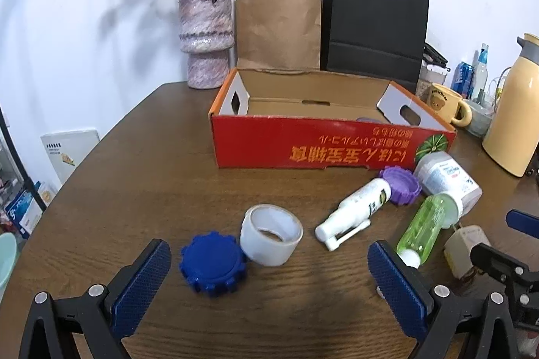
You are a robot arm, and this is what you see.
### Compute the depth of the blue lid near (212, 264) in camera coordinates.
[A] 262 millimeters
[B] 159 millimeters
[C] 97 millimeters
B

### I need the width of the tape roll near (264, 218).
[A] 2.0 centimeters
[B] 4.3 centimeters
B

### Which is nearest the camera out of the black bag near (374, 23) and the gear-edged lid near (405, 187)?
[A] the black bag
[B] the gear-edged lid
B

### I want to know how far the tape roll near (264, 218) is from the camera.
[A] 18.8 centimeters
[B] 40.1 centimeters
A

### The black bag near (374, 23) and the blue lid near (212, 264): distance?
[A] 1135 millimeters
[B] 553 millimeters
B

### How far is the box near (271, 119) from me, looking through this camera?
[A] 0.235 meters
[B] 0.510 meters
A

